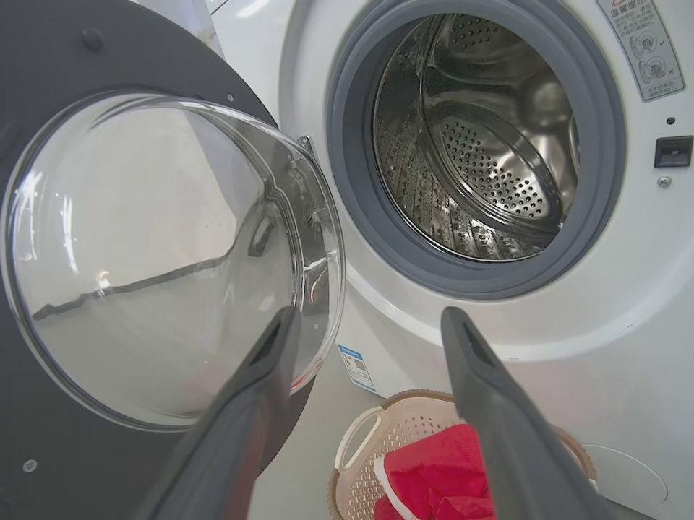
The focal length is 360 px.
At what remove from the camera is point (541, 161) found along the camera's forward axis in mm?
565

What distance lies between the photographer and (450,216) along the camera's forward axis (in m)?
0.664

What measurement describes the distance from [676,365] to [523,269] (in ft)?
0.481

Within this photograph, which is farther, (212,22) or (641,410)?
(212,22)

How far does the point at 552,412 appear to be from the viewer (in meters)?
0.394

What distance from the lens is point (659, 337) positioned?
0.910ft

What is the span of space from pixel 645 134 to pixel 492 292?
0.684 ft

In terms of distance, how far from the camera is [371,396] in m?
0.711

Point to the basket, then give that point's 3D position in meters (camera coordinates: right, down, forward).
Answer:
(360, 448), at (0.018, 0.244, 0.451)

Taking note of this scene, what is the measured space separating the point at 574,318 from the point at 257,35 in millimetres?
470

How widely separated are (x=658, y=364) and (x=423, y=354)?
0.272 metres

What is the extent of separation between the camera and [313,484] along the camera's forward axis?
56.9 centimetres

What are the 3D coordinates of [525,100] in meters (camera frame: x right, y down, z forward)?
(0.279, -0.249, 0.532)

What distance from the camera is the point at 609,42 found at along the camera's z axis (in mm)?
226

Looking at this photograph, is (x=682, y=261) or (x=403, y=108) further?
(x=403, y=108)

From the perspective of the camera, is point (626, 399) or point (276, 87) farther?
point (276, 87)

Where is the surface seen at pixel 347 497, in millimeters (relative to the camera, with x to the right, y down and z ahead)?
(1, 286, 420)

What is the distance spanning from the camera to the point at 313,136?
0.463 m
